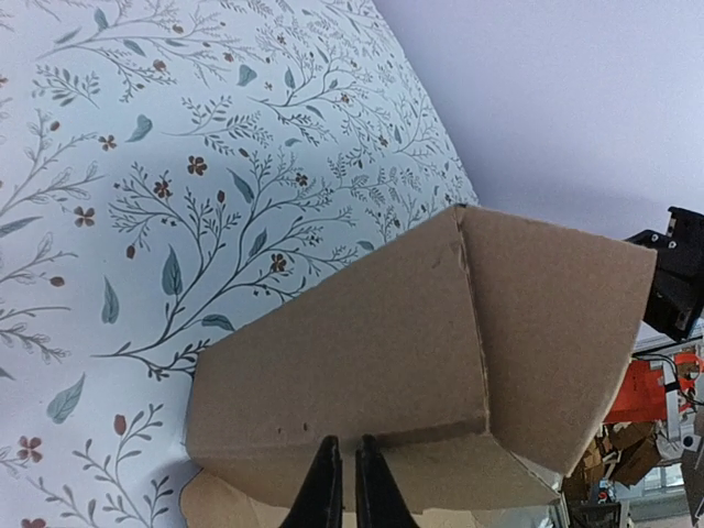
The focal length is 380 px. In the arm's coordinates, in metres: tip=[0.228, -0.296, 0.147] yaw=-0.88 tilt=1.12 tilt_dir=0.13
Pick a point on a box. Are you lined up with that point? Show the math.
Box: at (473, 345)
Where the gripper would land if lowered vertically: (160, 422)
Gap right in the picture ≈ 0.004 m
Gap up in the picture ≈ 0.025 m
Picture right, in the arm's axes = (cos(yaw), sin(yaw)) = (cos(-0.88), sin(-0.88)) = (0.637, -0.771)
Picture up, in the arm's axes = (-sin(yaw), cos(yaw)) = (0.771, 0.637)
Move = gap right · picture right + gap up · picture up = 0.004 · (0.637, -0.771) + 0.025 · (0.771, 0.637) = (0.022, 0.013) m
New position = tip + move = (0.228, -0.296) + (0.022, 0.013) = (0.250, -0.283) m
Length of the move = √(0.022² + 0.013²) = 0.026 m
Lined up (within 0.02 m)? 0.026 ≥ 0.02, so no
